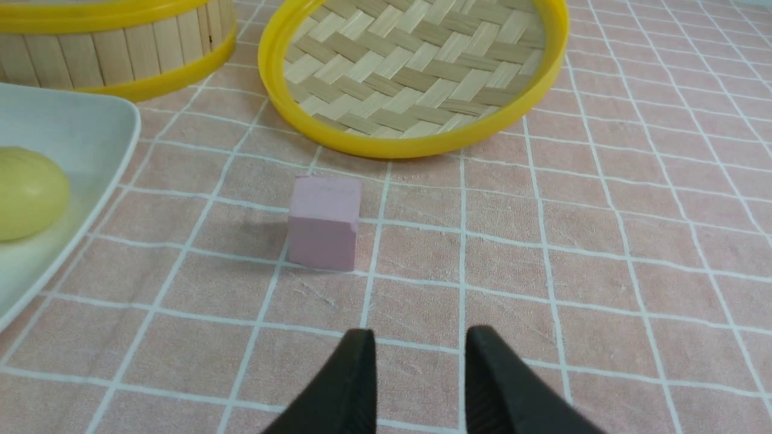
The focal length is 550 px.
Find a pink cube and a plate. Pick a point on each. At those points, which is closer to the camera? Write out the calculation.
Pink cube: pixel (324, 219), depth ≈ 26.4 cm
Plate: pixel (61, 121), depth ≈ 33.5 cm
Comparison: 26.4 < 33.5
Closer to the camera: pink cube
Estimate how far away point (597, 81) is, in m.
0.483
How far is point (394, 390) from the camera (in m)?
0.239
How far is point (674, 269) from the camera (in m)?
0.314
